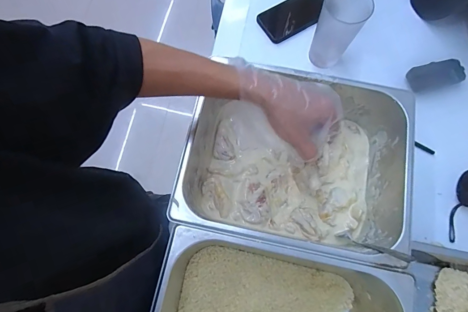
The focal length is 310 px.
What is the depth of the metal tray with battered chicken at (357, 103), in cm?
48.5
